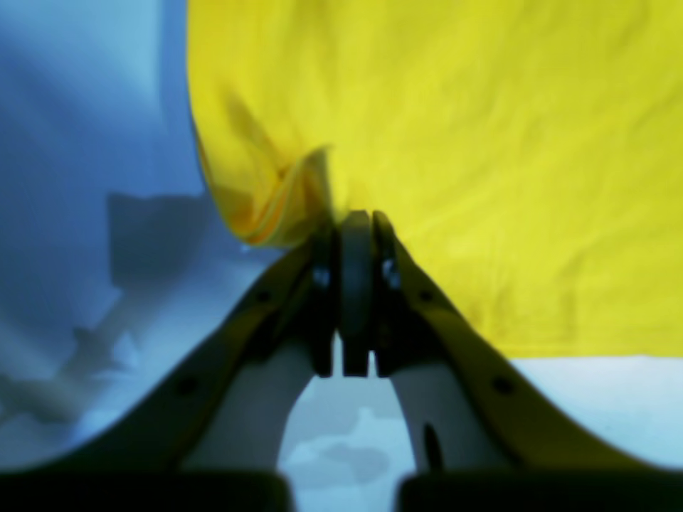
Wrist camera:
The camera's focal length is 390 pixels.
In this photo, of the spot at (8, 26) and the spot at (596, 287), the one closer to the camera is the spot at (8, 26).
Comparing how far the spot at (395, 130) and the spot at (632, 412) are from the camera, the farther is the spot at (632, 412).
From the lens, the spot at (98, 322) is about 14.7cm away.
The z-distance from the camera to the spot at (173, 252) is 14.0cm.
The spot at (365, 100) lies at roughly 14.0cm from the camera.
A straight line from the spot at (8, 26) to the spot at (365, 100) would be 11.3cm long.
